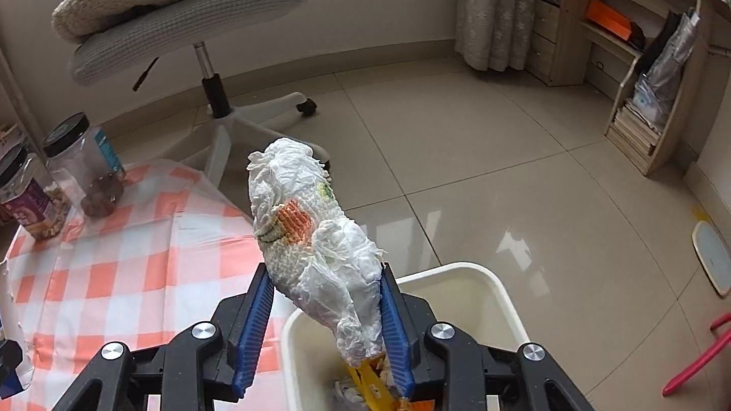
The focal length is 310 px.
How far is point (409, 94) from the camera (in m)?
1.067
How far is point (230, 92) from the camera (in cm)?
123.1
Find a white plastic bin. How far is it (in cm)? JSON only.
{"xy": [465, 295], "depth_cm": 30.6}
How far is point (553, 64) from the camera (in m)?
0.976
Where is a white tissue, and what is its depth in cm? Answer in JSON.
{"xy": [321, 259], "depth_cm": 10.3}
